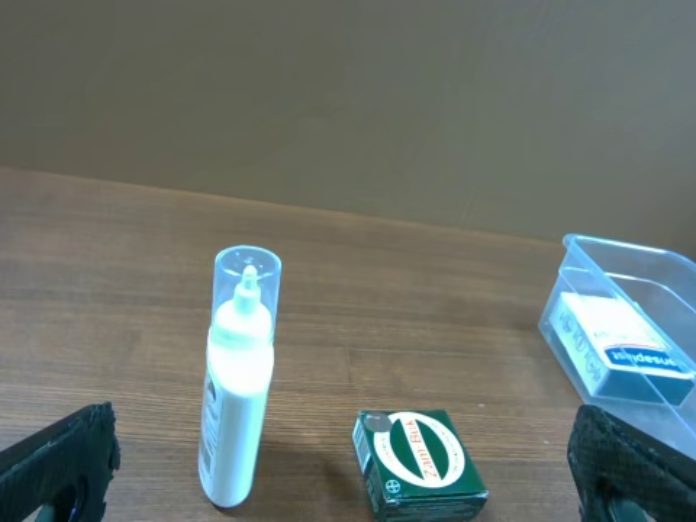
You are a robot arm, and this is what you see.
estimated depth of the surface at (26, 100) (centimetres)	52
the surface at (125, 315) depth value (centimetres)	37
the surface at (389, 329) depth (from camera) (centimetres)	43
